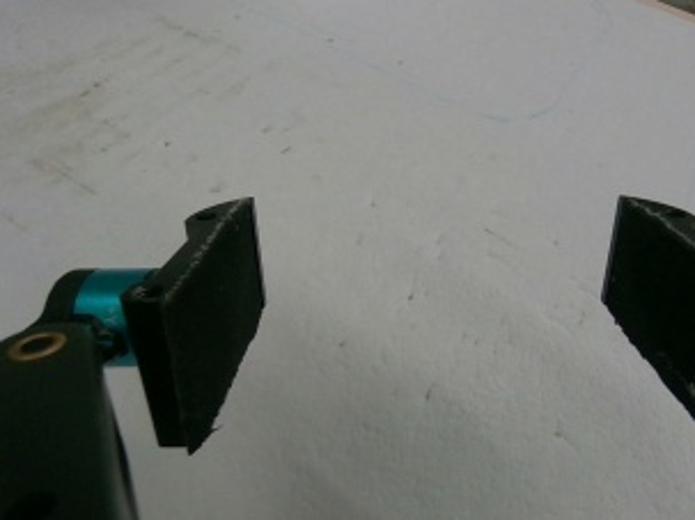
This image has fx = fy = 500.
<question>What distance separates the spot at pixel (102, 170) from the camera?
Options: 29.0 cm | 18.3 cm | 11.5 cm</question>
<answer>18.3 cm</answer>
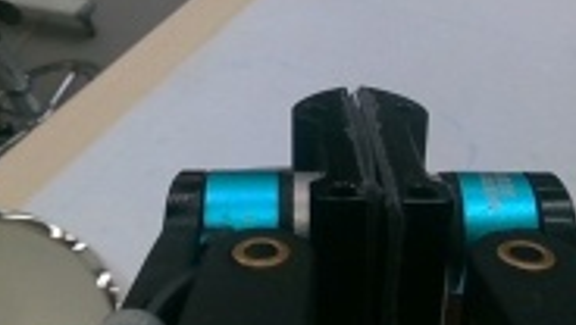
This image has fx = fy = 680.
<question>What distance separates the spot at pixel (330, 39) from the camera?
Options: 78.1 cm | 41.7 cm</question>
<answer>41.7 cm</answer>
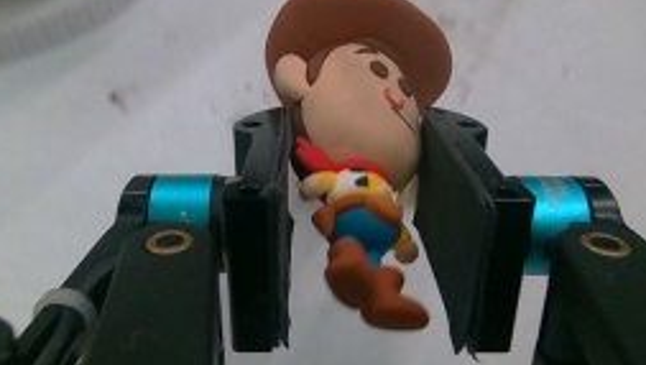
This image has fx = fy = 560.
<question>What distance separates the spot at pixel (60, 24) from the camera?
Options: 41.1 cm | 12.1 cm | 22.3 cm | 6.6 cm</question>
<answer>22.3 cm</answer>
